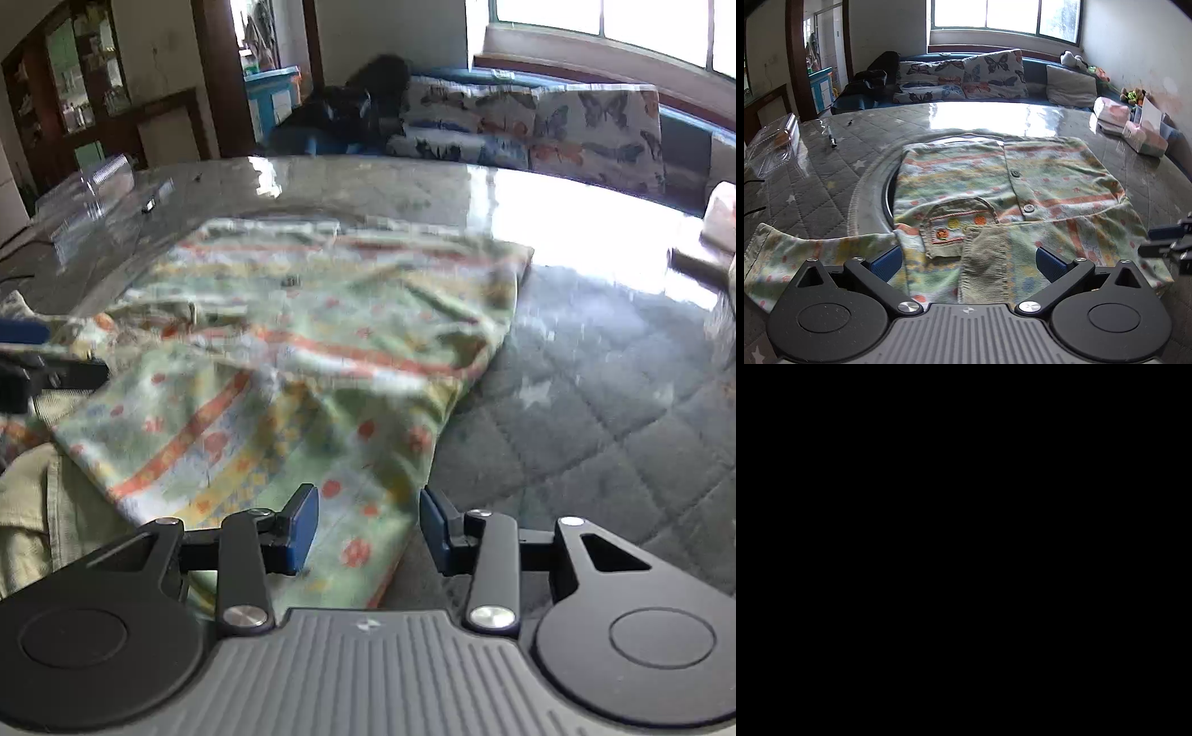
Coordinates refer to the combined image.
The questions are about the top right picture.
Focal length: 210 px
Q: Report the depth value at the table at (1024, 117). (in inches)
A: 18.2 inches.
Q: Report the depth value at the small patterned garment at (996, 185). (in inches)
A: 10.8 inches.
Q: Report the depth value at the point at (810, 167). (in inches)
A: 11.6 inches.
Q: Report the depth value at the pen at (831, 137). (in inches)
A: 14.1 inches.
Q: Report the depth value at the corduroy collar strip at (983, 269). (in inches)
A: 6.6 inches.
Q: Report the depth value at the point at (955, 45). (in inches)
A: 70.2 inches.
